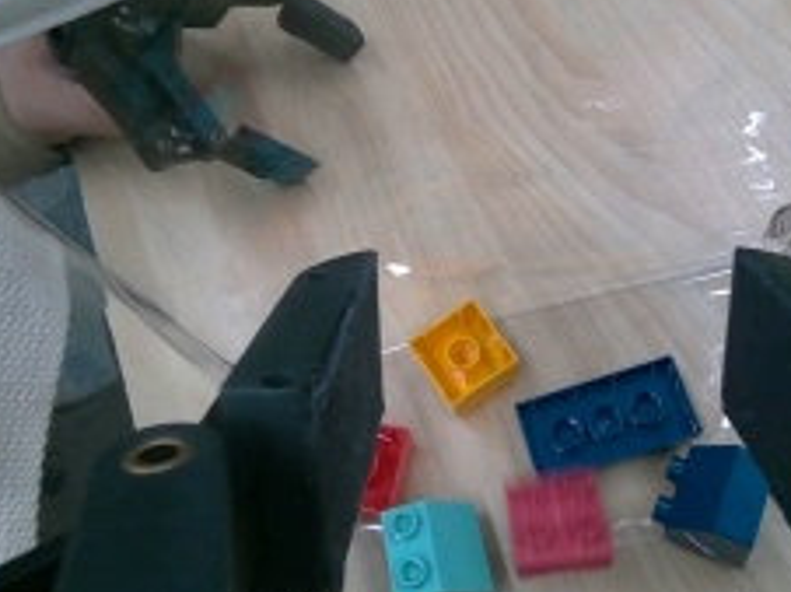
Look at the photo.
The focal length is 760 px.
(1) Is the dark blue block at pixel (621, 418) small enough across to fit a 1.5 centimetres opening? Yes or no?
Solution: no
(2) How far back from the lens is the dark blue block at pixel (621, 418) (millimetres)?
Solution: ~283 millimetres
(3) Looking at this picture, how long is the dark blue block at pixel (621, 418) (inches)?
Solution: ~2.4 inches
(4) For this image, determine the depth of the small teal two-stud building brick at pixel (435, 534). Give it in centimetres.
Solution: ~25.4 centimetres
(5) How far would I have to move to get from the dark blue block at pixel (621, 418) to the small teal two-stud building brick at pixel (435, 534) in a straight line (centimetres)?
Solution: ~7.9 centimetres
